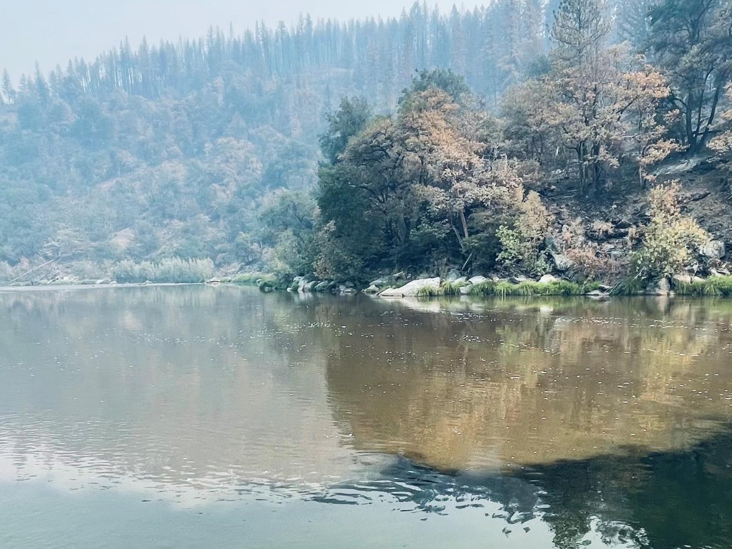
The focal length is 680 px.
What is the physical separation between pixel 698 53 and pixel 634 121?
8428 millimetres

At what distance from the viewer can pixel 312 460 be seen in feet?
43.4

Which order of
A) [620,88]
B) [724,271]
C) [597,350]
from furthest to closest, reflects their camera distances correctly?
[620,88], [724,271], [597,350]

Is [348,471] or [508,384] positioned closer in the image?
[348,471]

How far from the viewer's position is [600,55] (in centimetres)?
7223

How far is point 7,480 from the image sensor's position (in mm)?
12218

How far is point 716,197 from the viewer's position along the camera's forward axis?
193 feet

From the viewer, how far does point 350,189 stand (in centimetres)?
7239

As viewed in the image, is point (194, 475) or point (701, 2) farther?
point (701, 2)

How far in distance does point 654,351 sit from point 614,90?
150ft

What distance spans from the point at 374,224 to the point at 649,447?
60039 mm

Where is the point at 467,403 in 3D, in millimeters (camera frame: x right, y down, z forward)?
(2734, 3531, 17750)

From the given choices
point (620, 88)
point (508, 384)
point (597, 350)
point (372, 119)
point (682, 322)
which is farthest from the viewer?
point (372, 119)

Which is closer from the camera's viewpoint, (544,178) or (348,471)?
(348,471)

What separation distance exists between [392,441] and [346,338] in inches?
731

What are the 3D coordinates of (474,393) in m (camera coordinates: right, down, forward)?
(3.11, 3.48, 18.94)

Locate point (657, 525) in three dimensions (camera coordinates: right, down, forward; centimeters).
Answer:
(418, 362, 921)

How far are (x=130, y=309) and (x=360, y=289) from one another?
2299 centimetres

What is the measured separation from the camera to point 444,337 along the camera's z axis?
104ft

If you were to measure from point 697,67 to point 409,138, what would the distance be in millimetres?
28325

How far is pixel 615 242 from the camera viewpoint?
59.4 m

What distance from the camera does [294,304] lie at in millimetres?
60639

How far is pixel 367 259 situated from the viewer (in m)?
73.5
